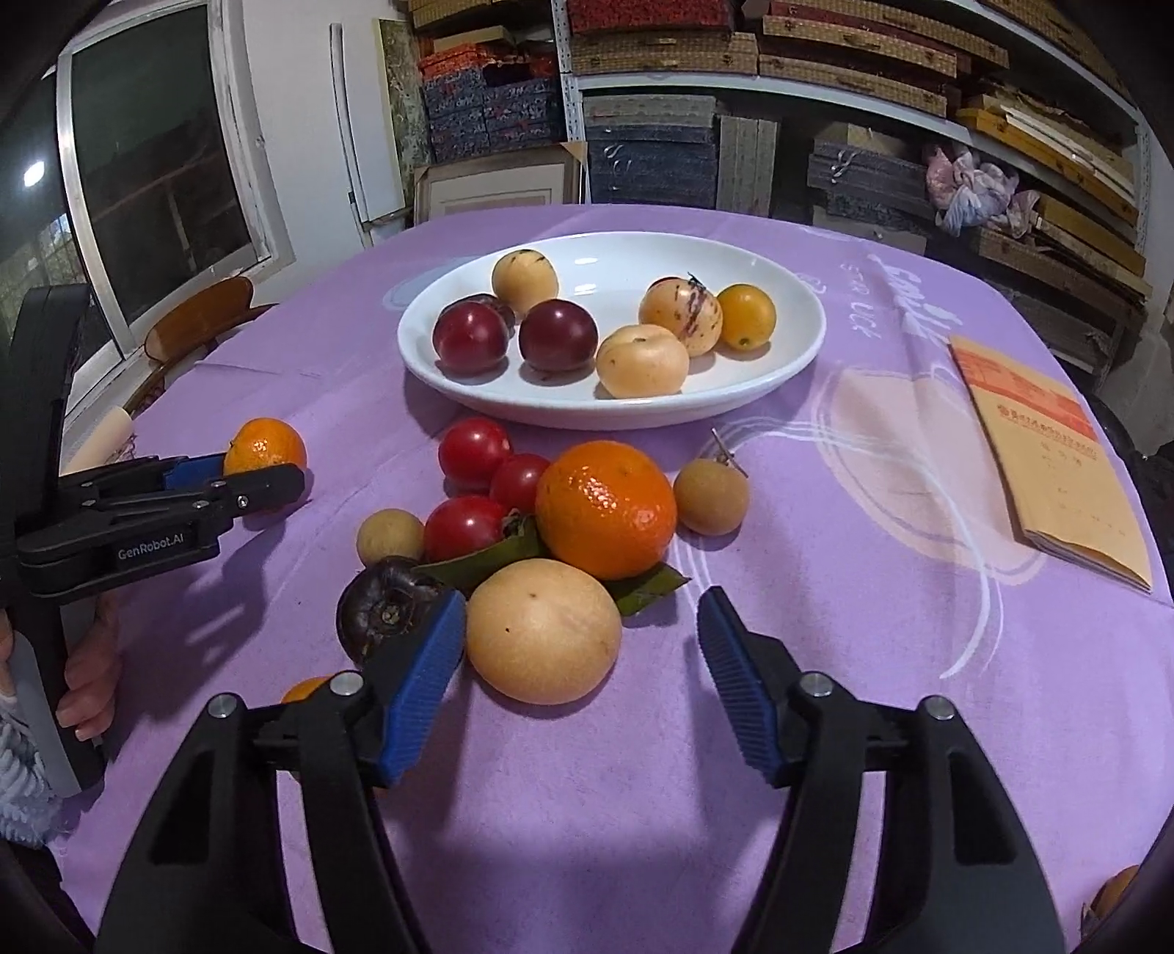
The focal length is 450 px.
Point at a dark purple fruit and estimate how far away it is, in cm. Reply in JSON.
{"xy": [556, 336], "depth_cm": 21.3}
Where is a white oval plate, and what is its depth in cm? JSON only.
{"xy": [605, 269], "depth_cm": 33.4}
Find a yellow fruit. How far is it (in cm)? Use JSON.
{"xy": [748, 310], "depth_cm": 21.6}
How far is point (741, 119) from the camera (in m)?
0.88
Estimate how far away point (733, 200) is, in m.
1.07
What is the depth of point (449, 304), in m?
0.26
